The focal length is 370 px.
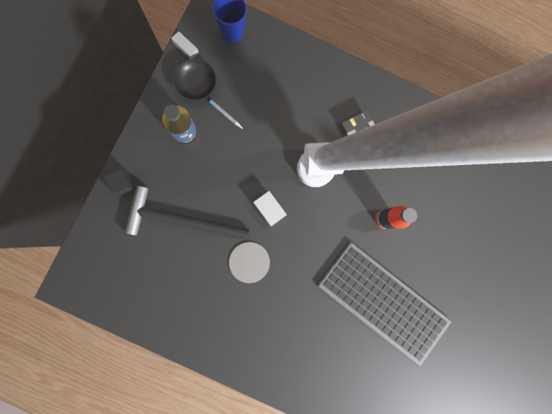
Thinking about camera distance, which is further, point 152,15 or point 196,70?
point 152,15

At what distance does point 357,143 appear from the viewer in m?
0.445

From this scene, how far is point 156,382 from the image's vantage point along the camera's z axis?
147.8 cm

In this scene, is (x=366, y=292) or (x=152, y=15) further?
(x=152, y=15)

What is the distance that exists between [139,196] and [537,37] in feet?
6.198

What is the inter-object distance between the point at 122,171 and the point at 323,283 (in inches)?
20.53

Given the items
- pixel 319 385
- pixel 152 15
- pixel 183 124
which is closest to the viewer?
pixel 183 124

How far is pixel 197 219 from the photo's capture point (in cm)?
85.1

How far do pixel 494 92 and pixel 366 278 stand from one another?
2.347ft

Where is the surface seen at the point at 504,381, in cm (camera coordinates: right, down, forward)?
(54.2, 41.3, 87.9)

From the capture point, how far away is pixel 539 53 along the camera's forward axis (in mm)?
1692

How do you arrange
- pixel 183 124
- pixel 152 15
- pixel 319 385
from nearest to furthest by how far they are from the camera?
pixel 183 124 → pixel 319 385 → pixel 152 15

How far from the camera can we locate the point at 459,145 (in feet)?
0.766

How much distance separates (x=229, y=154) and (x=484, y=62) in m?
1.412

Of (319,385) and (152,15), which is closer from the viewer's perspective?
(319,385)

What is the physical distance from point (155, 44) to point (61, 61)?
0.516 meters

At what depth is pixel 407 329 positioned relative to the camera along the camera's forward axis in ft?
2.820

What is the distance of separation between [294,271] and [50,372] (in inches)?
47.61

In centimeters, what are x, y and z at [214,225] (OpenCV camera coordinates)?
(-14.1, 4.3, 84.7)

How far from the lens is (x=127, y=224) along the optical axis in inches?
32.98

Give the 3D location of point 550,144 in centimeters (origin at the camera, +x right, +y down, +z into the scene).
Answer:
(12.5, -2.8, 16.8)

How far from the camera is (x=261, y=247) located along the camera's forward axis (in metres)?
0.870

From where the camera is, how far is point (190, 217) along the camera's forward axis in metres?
0.853
